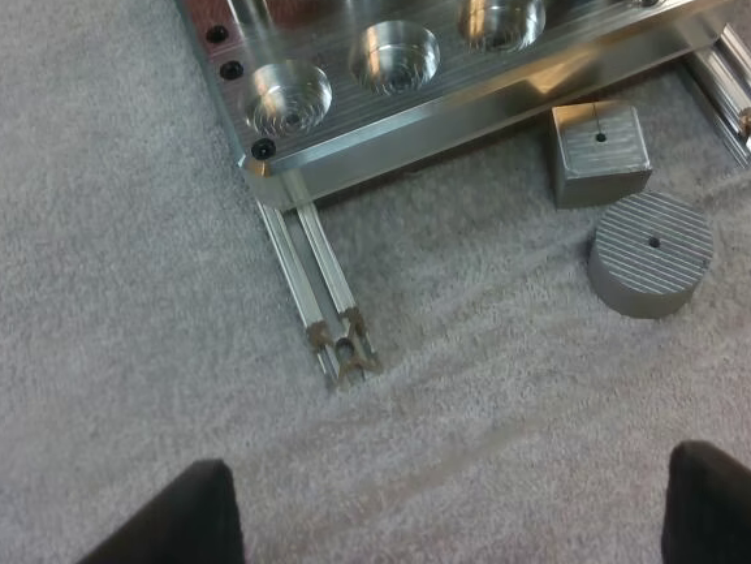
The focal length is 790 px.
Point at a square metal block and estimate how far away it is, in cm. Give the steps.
Location: (601, 159)
Edges: (553, 158), (646, 148)
Span in pixels = √((646 − 553)² + (158 − 148)²) = 94 px
True span ≈ 4.2 cm
Distance from the camera = focal length × true span ÷ span in pixels = 790 × 4.2 ÷ 94 = 35.3 cm
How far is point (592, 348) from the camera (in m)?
0.352
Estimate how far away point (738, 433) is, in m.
0.333
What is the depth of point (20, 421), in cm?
35.4
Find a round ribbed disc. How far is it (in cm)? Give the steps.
Location: (654, 241)
Edges: (623, 313), (674, 199)
Span in pixels = √((674 − 623)² + (313 − 199)²) = 125 px
True span ≈ 5.4 cm
Distance from the camera = focal length × true span ÷ span in pixels = 790 × 5.4 ÷ 125 = 34.1 cm
